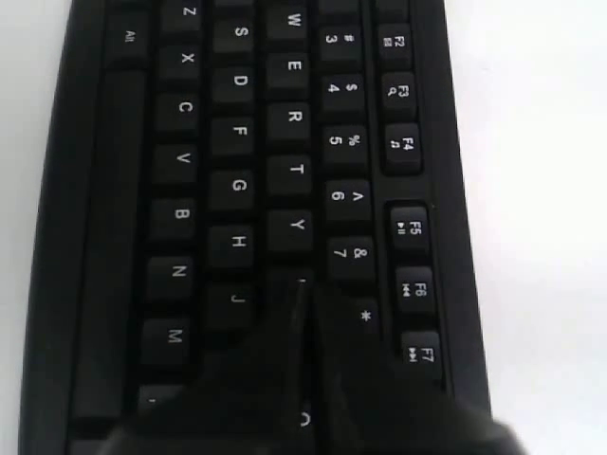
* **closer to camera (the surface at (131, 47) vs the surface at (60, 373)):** surface at (60, 373)
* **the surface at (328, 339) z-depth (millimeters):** 85
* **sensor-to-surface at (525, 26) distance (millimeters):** 192
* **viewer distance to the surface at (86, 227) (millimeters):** 155
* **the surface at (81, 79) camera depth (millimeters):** 171
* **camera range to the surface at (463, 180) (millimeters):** 154
